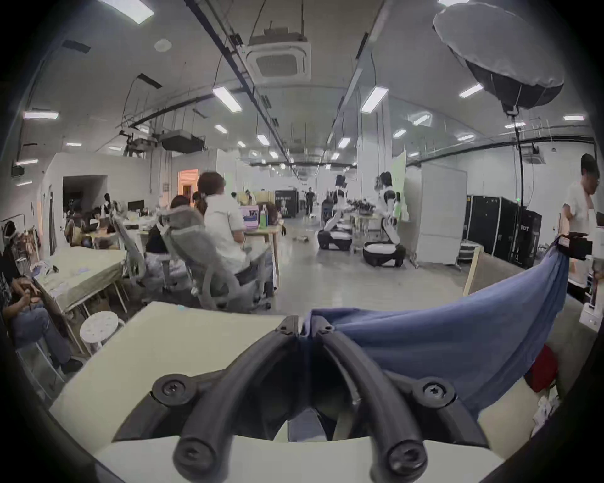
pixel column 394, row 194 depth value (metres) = 2.43
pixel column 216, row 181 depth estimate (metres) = 1.14
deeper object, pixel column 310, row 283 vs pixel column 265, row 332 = pixel column 310, row 283
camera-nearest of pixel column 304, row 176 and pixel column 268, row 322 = pixel column 268, row 322
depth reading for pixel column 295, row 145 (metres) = 7.44
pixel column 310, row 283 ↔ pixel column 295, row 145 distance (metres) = 7.20
